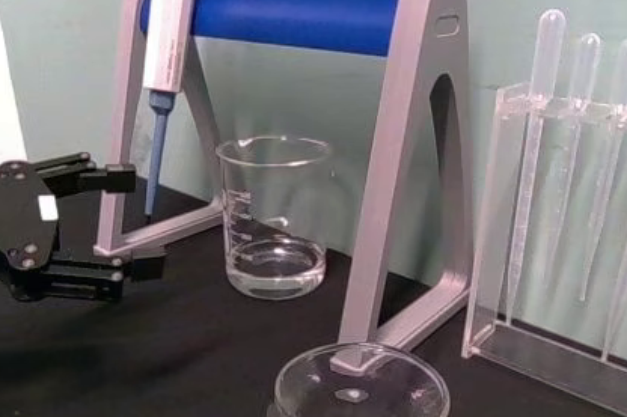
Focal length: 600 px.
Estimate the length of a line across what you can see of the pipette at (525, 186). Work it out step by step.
Physical size: about 20.1 cm
Endpoints: (506, 309), (554, 10)
Apparent size = sqrt((554 - 506)^2 + (309 - 10)^2) = 303 px
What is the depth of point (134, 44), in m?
0.483
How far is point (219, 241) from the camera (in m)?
0.588
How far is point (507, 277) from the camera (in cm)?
43.2
